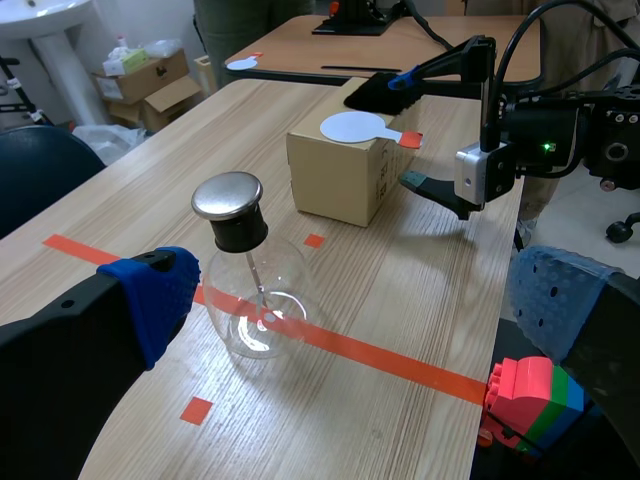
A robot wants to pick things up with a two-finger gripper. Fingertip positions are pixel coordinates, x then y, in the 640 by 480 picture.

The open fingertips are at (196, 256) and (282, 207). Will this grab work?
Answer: Yes

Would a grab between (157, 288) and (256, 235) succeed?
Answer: No

